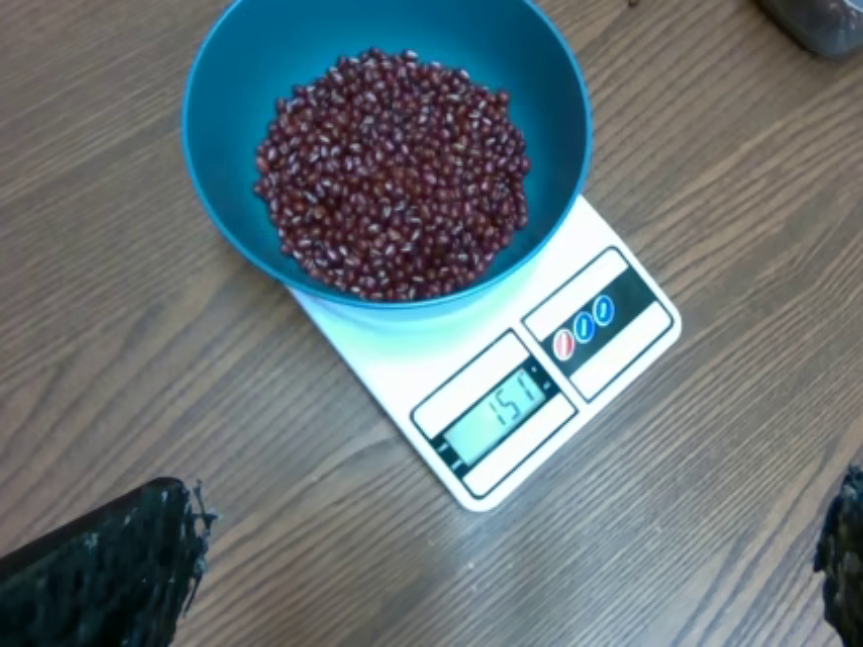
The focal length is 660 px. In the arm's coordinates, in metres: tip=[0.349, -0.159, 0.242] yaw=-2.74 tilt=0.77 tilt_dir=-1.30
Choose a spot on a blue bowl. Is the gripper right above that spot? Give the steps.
Blue bowl: pixel (546, 69)
Spot straight below the gripper: (452, 501)
Offset right in the picture ≈ 0.033 m
Offset up in the picture ≈ 0.191 m
Picture right, in the arm's axes = (cos(yaw), sin(yaw)) = (cos(-2.74), sin(-2.74)) = (-0.920, -0.391)
Picture up, in the arm's axes = (-sin(yaw), cos(yaw)) = (0.391, -0.920)
Move = offset right × picture right + offset up × picture up = 0.033 × (-0.920, -0.391) + 0.191 × (0.391, -0.920) = (0.044, -0.189) m
Goal = tip + move = (0.349, -0.159) + (0.044, -0.189) = (0.393, -0.348) m
Length of the move = √(0.044² + (-0.189)²) = 0.194 m
Lined up (within 0.02 m)? 0.194 ≥ 0.02, so no
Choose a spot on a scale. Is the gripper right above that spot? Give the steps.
Scale: pixel (617, 314)
Spot straight below the gripper: (452, 501)
Offset right in the picture ≈ 0.083 m
Offset up in the picture ≈ 0.095 m
Picture right, in the arm's axes = (cos(yaw), sin(yaw)) = (cos(-2.74), sin(-2.74)) = (-0.920, -0.391)
Picture up, in the arm's axes = (-sin(yaw), cos(yaw)) = (0.391, -0.920)
Move = offset right × picture right + offset up × picture up = 0.083 × (-0.920, -0.391) + 0.095 × (0.391, -0.920) = (-0.039, -0.120) m
Goal = tip + move = (0.349, -0.159) + (-0.039, -0.120) = (0.310, -0.279) m
Length of the move = √((-0.039)² + (-0.120)²) = 0.126 m
Lined up (within 0.02 m)? 0.126 ≥ 0.02, so no
